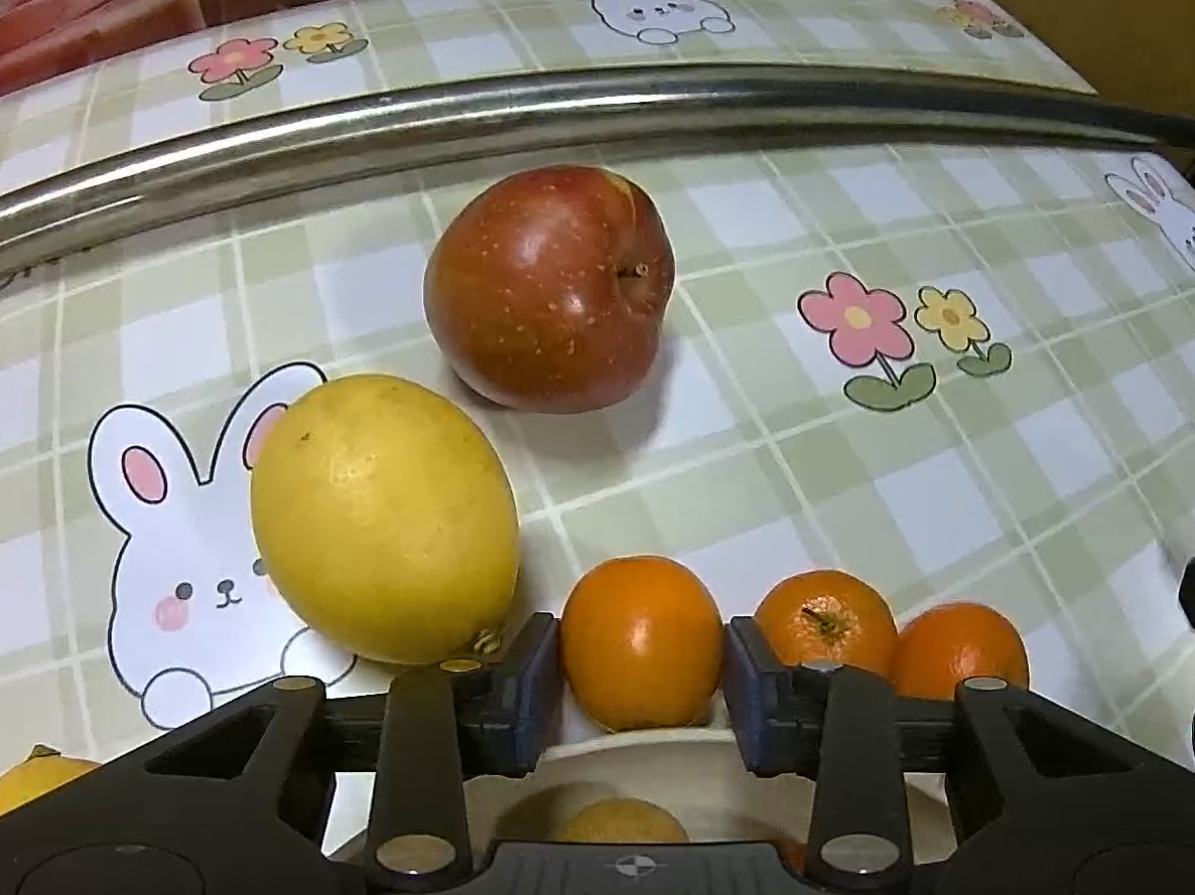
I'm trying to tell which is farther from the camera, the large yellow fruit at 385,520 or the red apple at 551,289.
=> I'd go with the red apple.
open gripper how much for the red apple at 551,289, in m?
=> Somewhere near 0.060 metres.
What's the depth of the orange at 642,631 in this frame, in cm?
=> That's 13.5 centimetres.
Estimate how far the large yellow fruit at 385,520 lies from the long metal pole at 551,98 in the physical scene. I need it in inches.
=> Around 6.6 inches, point to point.
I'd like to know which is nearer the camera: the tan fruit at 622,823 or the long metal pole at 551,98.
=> Should be the tan fruit.
